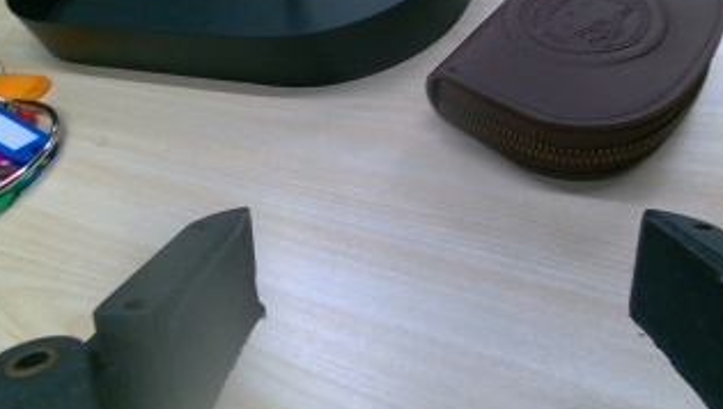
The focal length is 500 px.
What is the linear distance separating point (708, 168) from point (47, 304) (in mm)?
250

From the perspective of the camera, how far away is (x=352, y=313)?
0.167 meters

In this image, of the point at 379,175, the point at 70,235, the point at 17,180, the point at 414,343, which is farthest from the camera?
the point at 17,180

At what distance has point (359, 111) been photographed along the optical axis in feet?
0.734

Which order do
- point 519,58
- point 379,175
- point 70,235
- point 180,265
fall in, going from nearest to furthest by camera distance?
point 180,265, point 519,58, point 379,175, point 70,235

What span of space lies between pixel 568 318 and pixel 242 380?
10.4 cm

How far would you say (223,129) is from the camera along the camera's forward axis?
239 mm

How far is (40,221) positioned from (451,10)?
0.211m

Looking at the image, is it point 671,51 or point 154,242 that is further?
point 154,242

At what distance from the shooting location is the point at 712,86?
18.4 centimetres

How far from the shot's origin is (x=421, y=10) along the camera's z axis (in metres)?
0.223

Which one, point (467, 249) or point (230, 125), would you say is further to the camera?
point (230, 125)

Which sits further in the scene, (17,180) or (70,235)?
(17,180)

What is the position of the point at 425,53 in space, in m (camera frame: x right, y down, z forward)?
(0.031, -0.072, 0.237)

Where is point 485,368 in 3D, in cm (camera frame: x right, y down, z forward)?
(3.7, 4.9, 14.5)

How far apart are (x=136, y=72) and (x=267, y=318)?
0.604 feet

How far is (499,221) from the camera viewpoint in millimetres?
173

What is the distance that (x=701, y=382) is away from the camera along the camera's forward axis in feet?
0.244

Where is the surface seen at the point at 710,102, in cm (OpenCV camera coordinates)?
(13.4, -3.9, 18.0)

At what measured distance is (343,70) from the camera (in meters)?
0.233

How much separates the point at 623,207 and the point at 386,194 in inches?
3.33

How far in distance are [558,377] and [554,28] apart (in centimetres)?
12.7

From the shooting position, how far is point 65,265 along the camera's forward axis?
0.211m
